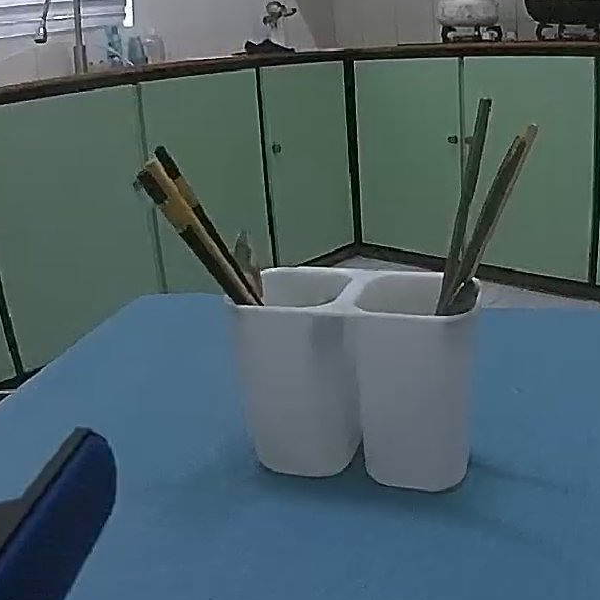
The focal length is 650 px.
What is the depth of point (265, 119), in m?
2.002
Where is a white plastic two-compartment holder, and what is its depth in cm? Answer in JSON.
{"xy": [345, 359], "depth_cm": 37.5}
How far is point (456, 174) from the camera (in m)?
2.118
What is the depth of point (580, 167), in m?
1.831
